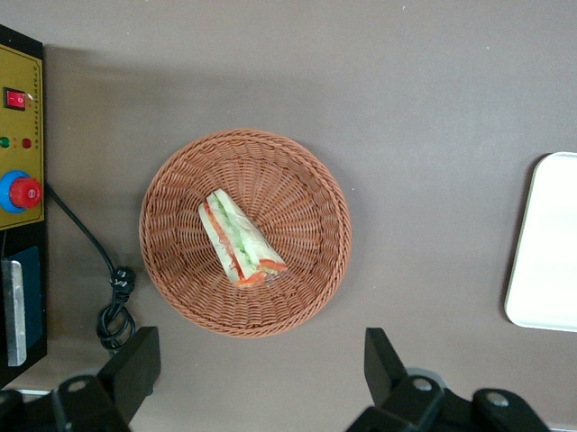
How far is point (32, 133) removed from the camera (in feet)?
1.60

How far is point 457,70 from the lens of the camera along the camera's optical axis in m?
0.48

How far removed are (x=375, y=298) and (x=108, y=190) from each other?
44.4 cm

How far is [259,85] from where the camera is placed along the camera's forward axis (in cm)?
49.8

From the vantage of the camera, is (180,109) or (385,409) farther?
(180,109)

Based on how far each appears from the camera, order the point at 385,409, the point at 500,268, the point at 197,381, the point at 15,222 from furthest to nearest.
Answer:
1. the point at 197,381
2. the point at 500,268
3. the point at 15,222
4. the point at 385,409

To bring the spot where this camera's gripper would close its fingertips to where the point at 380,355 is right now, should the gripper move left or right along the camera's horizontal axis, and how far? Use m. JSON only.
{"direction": "right", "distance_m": 0.043}

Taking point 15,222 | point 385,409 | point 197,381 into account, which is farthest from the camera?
point 197,381

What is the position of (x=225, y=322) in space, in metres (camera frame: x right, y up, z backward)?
(-0.095, -0.149, -0.511)

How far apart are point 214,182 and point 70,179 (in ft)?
0.74

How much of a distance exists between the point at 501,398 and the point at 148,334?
0.397ft

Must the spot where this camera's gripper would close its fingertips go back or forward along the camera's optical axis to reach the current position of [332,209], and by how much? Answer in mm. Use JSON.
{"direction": "forward", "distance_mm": 312}

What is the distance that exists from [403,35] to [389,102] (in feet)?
0.30

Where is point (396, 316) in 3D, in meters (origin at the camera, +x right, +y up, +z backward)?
(0.166, -0.151, -0.549)

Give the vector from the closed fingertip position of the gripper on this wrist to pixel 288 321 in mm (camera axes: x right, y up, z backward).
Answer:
(8, -92, -336)

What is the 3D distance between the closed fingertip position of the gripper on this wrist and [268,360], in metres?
0.45

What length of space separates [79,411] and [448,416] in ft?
0.33

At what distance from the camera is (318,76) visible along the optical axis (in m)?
0.49

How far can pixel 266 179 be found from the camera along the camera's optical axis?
1.656ft

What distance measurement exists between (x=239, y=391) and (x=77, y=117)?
0.50m

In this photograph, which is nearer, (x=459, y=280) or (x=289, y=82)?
(x=289, y=82)

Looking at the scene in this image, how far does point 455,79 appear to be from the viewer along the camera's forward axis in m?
0.49

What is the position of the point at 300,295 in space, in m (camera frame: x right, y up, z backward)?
(0.014, -0.111, -0.517)

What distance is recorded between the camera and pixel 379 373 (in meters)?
0.12

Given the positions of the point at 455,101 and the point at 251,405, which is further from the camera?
the point at 251,405

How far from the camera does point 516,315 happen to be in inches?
21.02

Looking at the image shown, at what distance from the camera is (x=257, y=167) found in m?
0.50
